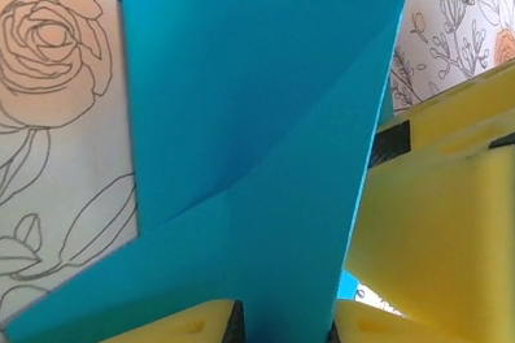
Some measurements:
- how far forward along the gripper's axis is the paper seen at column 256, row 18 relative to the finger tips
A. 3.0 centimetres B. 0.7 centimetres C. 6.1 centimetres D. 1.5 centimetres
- A
